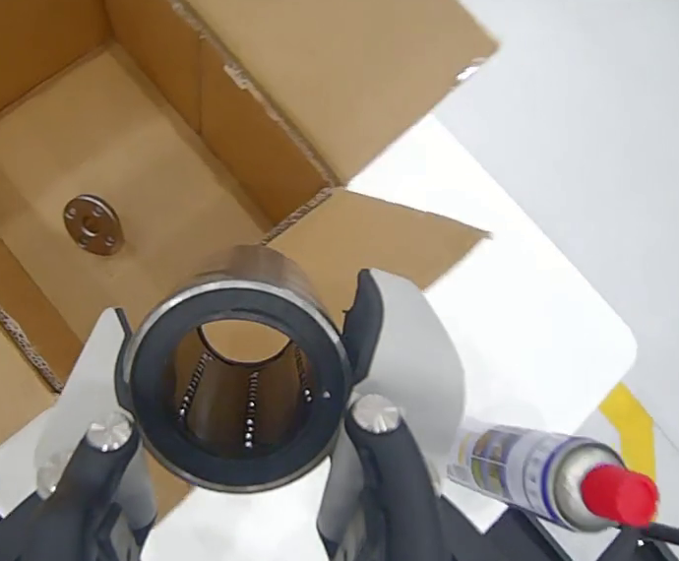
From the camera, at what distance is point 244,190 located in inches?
18.59

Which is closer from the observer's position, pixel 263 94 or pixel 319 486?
pixel 263 94

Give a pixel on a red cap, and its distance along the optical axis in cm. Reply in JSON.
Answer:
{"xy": [621, 497], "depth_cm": 30.0}

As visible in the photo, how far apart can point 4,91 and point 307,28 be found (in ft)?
1.04

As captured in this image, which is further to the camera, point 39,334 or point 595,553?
point 595,553

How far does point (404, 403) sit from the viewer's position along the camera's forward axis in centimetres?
9.5

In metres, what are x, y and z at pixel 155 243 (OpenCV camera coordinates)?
(-0.180, -0.036, 0.439)

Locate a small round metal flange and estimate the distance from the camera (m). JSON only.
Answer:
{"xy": [93, 225], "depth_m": 0.406}

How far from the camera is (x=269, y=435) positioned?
0.10 m

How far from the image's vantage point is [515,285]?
52.8 centimetres

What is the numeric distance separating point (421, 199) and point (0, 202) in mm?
426

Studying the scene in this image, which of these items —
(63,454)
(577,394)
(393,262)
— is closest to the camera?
(63,454)

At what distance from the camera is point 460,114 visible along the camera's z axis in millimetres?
1344

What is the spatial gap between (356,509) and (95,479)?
0.157 feet

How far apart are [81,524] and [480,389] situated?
0.47m

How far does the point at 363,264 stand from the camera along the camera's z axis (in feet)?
0.83

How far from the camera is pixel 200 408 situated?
10.8cm

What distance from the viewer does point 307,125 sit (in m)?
0.32

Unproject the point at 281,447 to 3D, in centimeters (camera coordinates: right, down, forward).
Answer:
(-1.3, 3.7, 10.0)

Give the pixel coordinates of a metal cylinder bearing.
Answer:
(239, 387)
